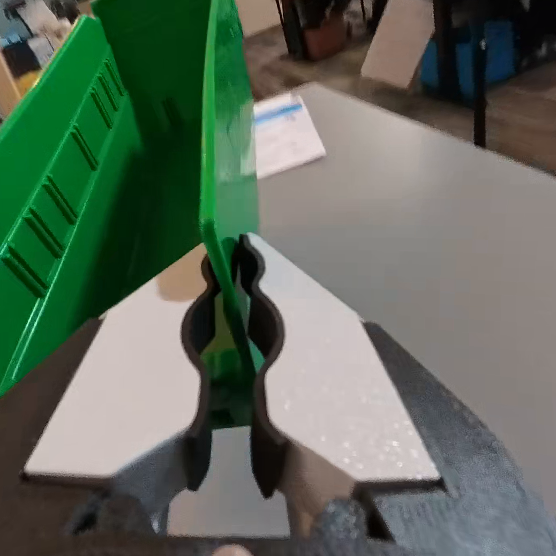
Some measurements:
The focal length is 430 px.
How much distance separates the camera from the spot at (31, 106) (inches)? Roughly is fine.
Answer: 8
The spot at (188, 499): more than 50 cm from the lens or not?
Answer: Nope.
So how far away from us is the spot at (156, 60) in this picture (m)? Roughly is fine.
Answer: 0.31
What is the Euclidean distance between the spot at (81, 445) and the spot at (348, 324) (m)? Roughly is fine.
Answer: 0.06
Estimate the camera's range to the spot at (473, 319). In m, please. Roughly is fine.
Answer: 0.27
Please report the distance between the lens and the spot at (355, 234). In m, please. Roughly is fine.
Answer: 0.37
